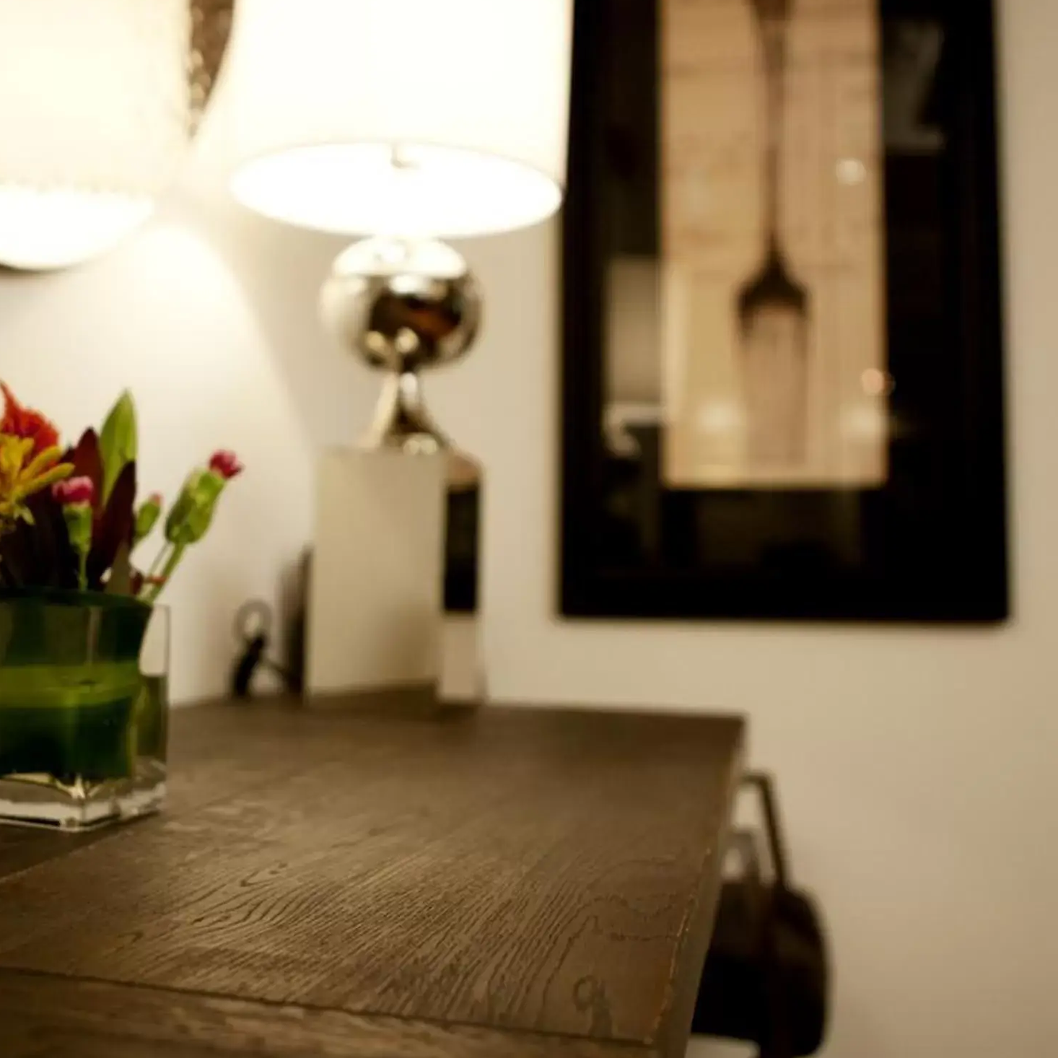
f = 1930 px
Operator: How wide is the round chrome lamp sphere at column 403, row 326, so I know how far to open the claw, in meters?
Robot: 0.123 m
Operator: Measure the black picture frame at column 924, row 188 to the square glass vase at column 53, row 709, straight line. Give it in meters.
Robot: 1.199 m
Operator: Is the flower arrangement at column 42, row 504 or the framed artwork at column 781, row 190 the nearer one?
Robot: the flower arrangement
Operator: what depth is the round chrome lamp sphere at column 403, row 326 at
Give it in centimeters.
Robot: 157.3 cm
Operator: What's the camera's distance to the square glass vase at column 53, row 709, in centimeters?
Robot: 87.9 cm
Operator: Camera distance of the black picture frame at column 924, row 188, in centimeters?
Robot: 179.6 cm
